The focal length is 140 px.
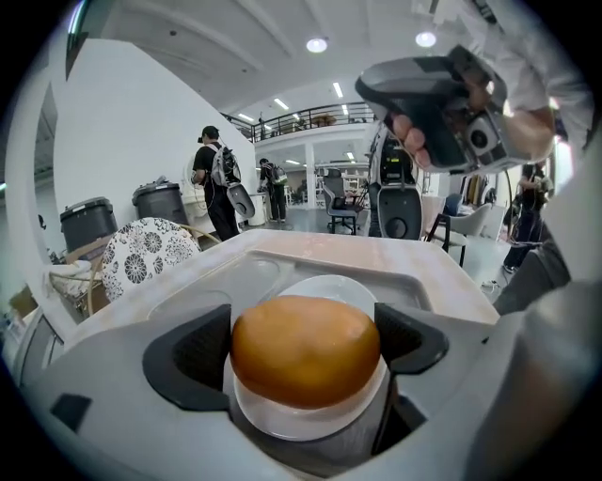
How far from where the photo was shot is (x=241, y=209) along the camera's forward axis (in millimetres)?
1551

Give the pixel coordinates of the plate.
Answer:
[329,287]

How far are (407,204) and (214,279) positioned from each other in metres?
1.092

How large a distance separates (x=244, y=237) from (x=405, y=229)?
101.6cm

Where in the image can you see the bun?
(307, 349)

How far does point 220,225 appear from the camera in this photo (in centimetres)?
150.9

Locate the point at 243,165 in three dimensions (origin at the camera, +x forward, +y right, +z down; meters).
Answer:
(3.052, -1.438, -1.765)

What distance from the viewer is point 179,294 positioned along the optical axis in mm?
186

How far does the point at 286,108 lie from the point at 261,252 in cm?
685.0

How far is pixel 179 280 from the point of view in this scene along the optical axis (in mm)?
217

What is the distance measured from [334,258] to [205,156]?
1659 millimetres

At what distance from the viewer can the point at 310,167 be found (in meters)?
4.490

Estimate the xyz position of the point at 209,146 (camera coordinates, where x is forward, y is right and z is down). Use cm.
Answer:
(120.1, -100.5, -100.0)

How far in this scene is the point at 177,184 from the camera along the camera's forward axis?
4.112ft

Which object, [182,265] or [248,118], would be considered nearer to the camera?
[182,265]

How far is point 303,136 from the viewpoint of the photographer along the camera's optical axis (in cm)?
416.3

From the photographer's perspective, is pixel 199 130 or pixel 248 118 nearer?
pixel 199 130

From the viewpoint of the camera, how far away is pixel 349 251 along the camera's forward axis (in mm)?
308

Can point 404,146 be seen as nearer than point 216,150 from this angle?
Yes
